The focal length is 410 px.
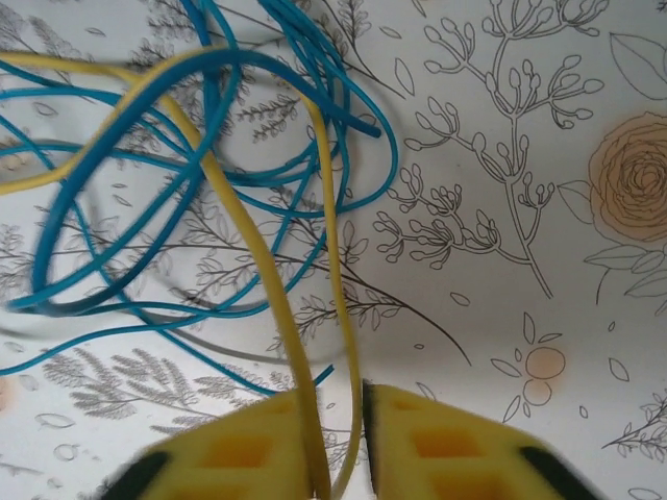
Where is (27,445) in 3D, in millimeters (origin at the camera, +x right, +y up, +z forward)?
(-100, -63, 131)

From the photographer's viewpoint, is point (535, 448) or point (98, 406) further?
point (98, 406)

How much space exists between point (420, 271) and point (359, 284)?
0.019m

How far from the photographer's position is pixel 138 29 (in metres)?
0.117

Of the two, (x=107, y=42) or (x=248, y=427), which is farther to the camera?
(x=107, y=42)

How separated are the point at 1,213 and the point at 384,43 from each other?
0.126 m

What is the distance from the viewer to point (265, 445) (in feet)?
0.232

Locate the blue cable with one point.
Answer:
(224,60)

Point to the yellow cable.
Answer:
(267,263)

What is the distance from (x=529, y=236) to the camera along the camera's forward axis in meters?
0.125

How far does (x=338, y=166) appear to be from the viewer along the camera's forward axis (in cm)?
12.2

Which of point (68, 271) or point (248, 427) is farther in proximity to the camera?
point (68, 271)

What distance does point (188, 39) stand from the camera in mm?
117

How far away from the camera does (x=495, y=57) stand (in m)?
0.119

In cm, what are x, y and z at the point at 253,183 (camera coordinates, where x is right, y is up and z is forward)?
(-2.5, 2.0, 12.2)

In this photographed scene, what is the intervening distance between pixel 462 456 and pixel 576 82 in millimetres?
111

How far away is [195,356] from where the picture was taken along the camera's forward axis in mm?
128

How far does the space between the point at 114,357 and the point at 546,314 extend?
0.138 m

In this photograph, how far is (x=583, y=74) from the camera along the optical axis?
12.0 centimetres
